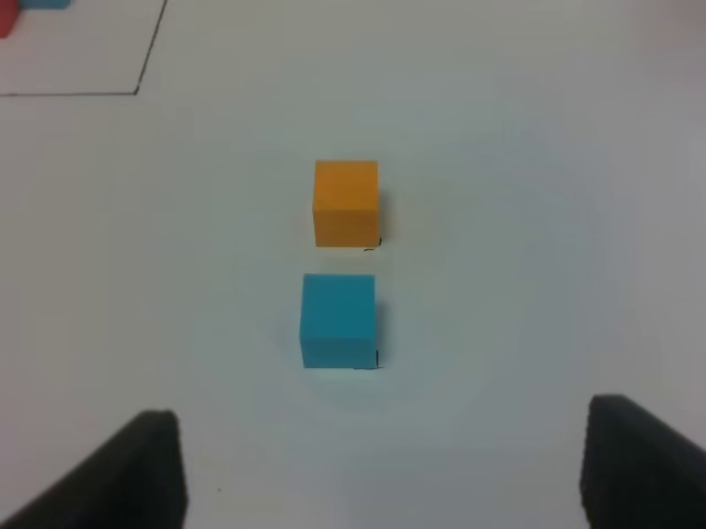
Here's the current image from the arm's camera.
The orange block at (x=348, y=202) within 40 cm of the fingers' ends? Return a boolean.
True
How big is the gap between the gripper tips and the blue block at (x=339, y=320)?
Around 24.8 cm to the blue block at (x=339, y=320).
